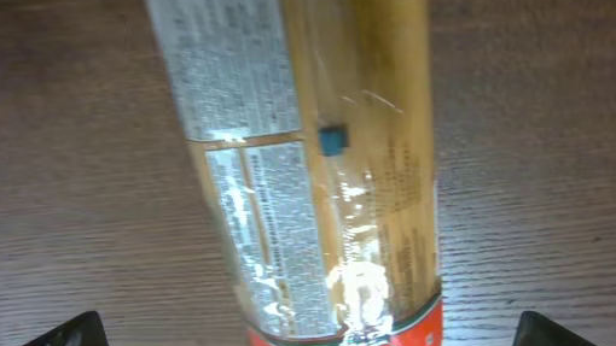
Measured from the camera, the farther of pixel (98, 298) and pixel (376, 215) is pixel (98, 298).
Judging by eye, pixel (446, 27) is 14 cm from the camera.
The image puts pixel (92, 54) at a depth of 14 cm.
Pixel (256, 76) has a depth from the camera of 12 cm.
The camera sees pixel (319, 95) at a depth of 12 cm.
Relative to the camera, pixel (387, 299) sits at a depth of 14 cm.
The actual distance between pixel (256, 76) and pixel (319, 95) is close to 2 cm.
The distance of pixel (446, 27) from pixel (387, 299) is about 10 cm.
